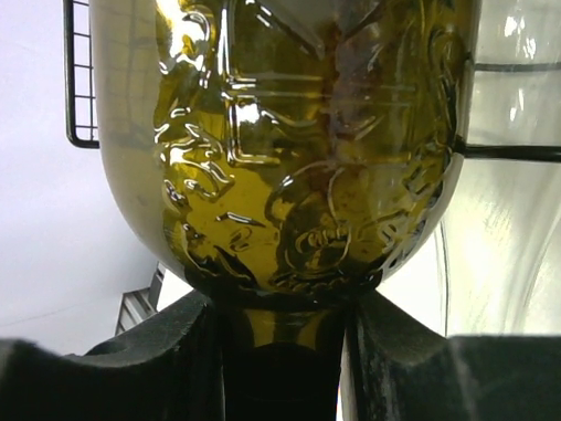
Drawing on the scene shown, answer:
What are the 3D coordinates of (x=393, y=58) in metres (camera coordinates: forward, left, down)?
(0.068, -0.018, -0.024)

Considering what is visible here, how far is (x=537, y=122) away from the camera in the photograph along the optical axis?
0.607 feet

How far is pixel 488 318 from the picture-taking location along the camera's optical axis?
0.207 meters

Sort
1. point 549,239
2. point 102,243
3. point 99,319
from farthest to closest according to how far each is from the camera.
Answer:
1. point 99,319
2. point 102,243
3. point 549,239

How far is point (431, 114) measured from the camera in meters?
0.075

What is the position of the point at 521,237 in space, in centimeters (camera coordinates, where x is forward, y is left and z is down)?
(19.3, -11.2, 1.2)

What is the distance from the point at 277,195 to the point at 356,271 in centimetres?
2.3

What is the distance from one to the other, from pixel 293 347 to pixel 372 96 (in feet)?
0.175

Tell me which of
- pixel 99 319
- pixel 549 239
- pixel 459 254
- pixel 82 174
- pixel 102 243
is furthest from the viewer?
pixel 99 319

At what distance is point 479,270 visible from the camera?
0.685ft

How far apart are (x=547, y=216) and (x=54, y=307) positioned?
44.9cm

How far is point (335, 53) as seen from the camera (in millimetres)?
66

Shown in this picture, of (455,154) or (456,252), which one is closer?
(455,154)

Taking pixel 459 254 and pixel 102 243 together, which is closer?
pixel 459 254

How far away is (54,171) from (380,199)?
37.2cm

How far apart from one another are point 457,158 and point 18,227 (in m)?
0.400

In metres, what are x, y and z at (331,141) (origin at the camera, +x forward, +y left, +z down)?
(0.070, -0.008, -0.011)

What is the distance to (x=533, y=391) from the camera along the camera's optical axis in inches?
1.21

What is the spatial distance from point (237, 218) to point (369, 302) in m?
0.042

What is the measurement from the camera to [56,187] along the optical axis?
1.276ft

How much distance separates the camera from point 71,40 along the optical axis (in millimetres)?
182

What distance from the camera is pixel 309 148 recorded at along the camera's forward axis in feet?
0.230
